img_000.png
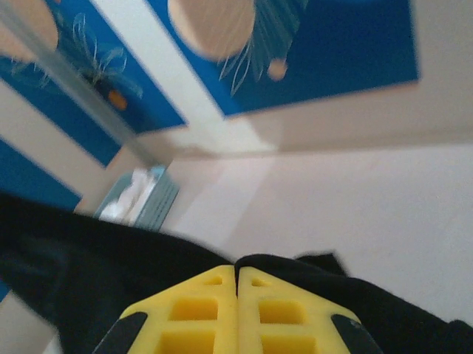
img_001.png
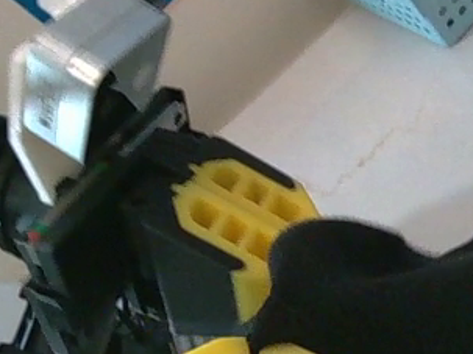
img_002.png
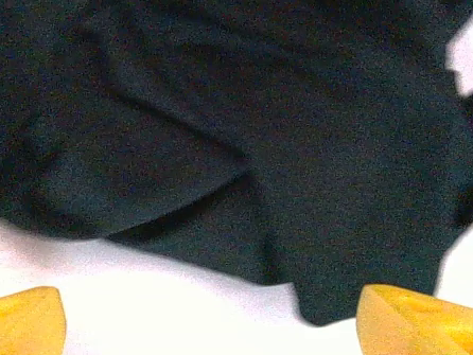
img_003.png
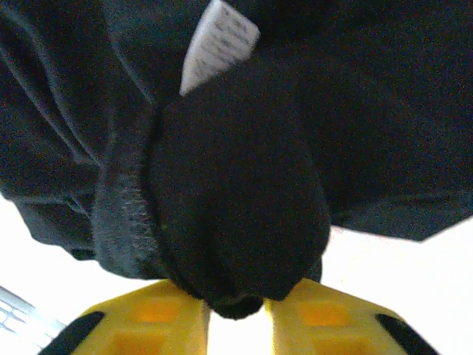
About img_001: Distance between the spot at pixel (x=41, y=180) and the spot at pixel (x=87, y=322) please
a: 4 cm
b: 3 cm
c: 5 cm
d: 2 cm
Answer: c
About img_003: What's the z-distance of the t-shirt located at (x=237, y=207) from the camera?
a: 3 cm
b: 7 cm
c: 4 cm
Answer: b
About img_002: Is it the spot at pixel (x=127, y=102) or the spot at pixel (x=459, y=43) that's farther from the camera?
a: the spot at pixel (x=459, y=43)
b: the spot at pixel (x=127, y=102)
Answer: a
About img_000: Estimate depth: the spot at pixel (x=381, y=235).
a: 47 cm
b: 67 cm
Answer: a
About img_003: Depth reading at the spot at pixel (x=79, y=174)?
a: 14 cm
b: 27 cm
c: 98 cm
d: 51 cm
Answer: a
